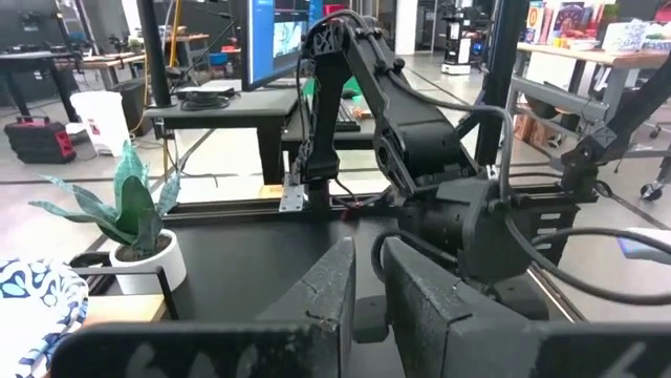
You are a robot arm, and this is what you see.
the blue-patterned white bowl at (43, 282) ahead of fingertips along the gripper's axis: 148mm
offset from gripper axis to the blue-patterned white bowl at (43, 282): 265mm to the left; 116mm down
